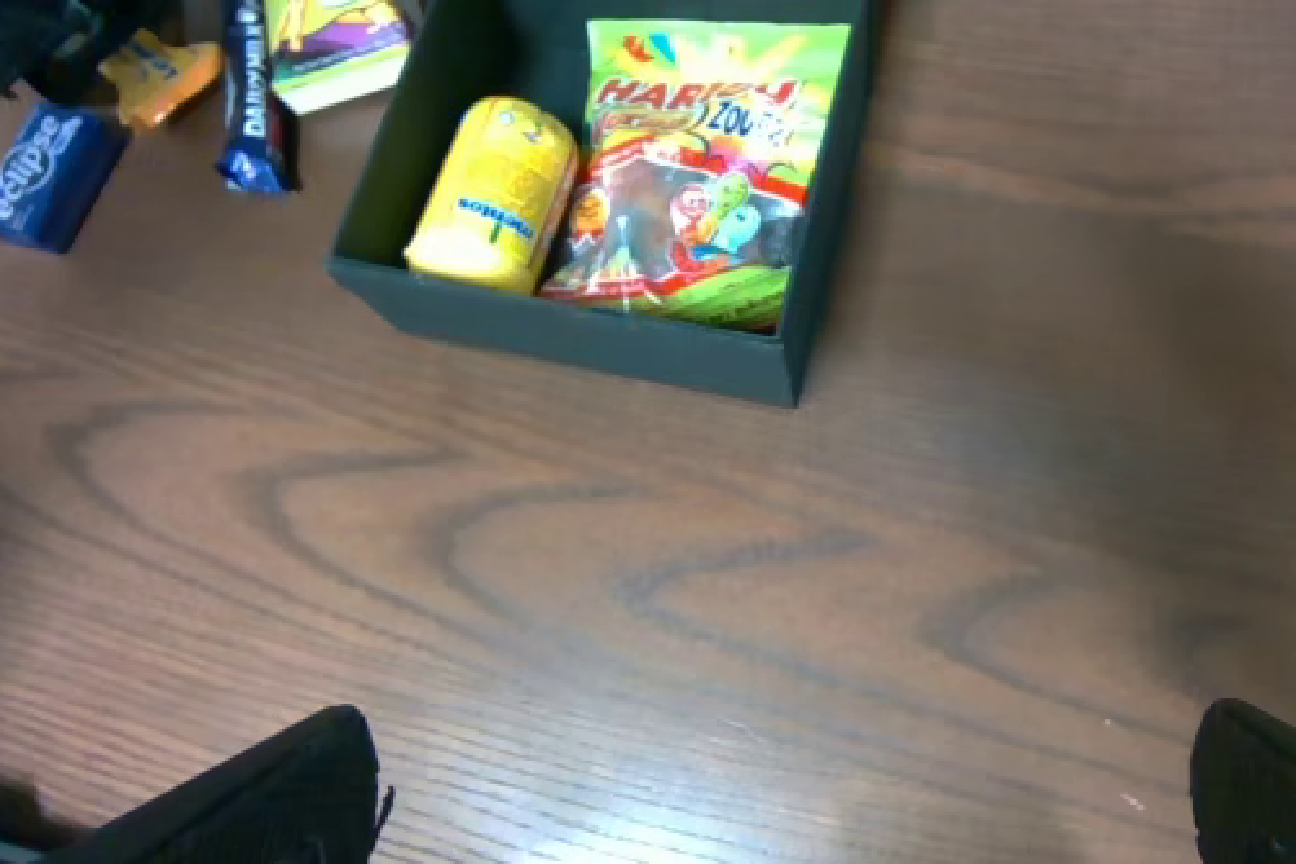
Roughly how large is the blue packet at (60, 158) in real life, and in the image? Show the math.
True span ≈ 7.8 cm
Edges: (16, 241), (86, 111)
Span in the image = sqrt((86 - 16)^2 + (241 - 111)^2) = 148 px
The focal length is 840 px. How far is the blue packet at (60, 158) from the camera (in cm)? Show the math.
Depth = focal length * true span / span in the image = 840 * 7.8 / 148 = 44.3 cm
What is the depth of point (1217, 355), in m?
0.386
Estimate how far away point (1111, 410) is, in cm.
38.3
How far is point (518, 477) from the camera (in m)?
0.396
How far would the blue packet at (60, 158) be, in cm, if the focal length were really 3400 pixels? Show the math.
Depth = focal length * true span / span in the image = 3400 * 7.8 / 148 = 179.2 cm
